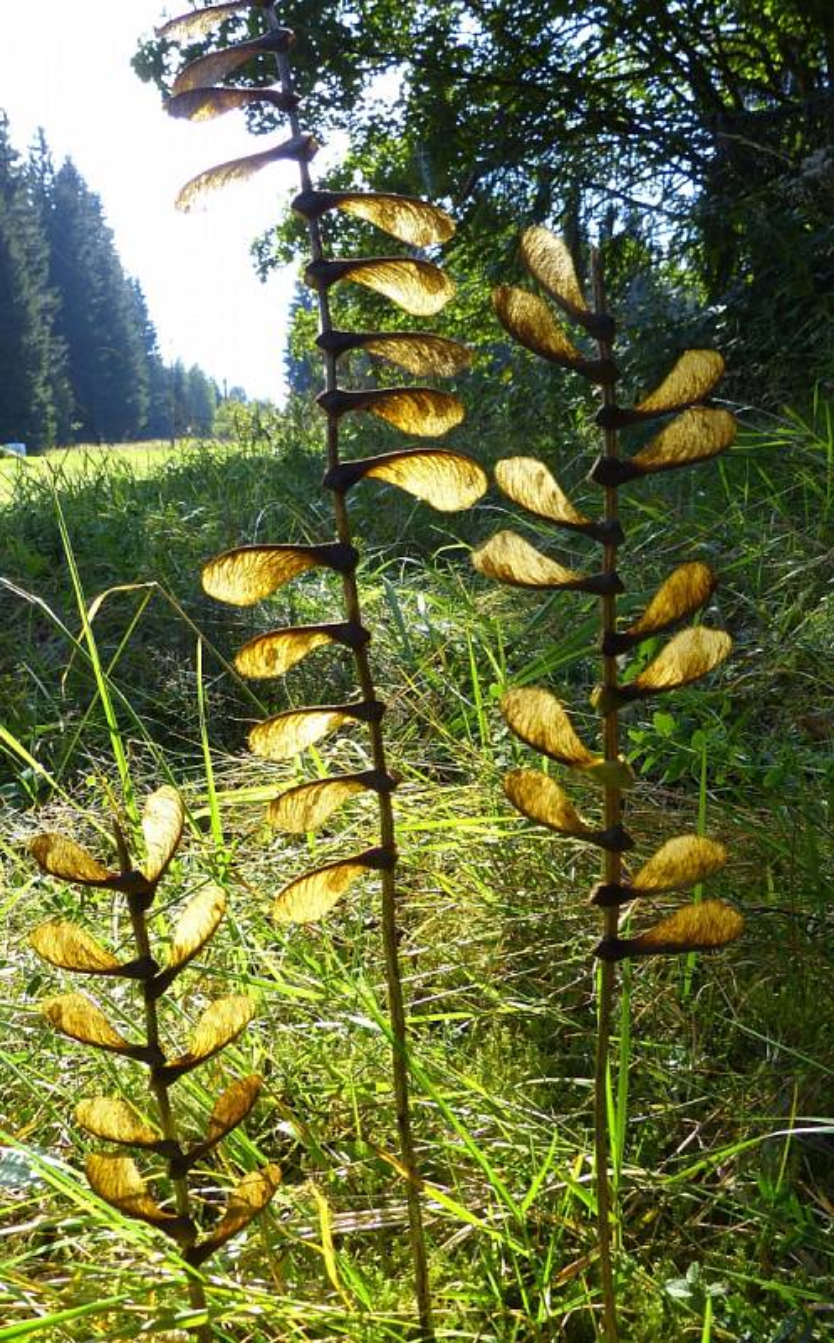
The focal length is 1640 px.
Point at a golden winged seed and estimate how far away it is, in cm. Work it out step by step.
Position in the image: (242, 170)
Edge pixels: (177, 197), (312, 140)
Size in the image = √((312 − 177)² + (197 − 140)²) = 147 px
Real size ≈ 3.5 cm
Depth = focal length × real size / size in the image = 1640 × 3.5 / 147 = 39.0 cm
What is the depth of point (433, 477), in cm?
38.9
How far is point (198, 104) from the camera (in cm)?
38.6
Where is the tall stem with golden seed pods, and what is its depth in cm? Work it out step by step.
Position in the image: (608, 697)
Edge pixels: (599, 261), (616, 1335)
Size in the image = √((616 − 599)² + (1335 − 261)²) = 1074 px
Real size ≈ 22.9 cm
Depth = focal length × real size / size in the image = 1640 × 22.9 / 1074 = 35.0 cm
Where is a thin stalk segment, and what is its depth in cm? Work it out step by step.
Position in the image: (378, 762)
Edge pixels: (277, 17), (428, 1337)
Size in the image = √((428 − 277)² + (1337 − 17)²) = 1329 px
Real size ≈ 33.3 cm
Depth = focal length × real size / size in the image = 1640 × 33.3 / 1329 = 41.1 cm
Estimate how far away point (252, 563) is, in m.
0.379
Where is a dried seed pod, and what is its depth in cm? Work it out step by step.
Position in the image: (383, 214)
Edge pixels: (296, 197), (453, 229)
Size in the image = √((453 − 296)² + (229 − 197)²) = 160 px
Real size ≈ 3.8 cm
Depth = focal length × real size / size in the image = 1640 × 3.8 / 160 = 39.0 cm
